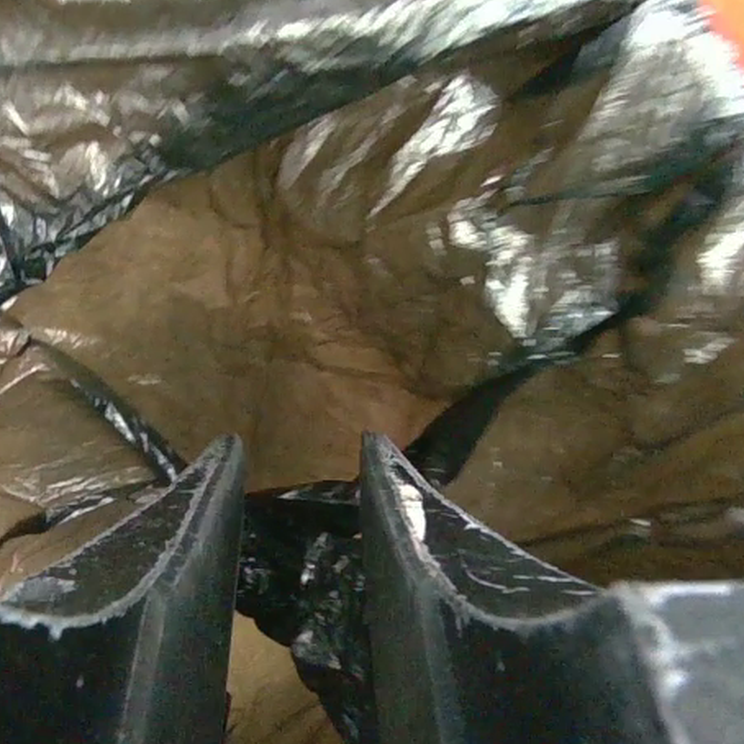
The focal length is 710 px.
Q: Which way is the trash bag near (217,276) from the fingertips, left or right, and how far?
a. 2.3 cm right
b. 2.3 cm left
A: b.
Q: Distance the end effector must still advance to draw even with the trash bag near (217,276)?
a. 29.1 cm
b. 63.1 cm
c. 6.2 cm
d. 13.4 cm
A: c.
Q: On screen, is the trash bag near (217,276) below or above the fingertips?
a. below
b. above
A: b.
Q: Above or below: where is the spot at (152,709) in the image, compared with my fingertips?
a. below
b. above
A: a.
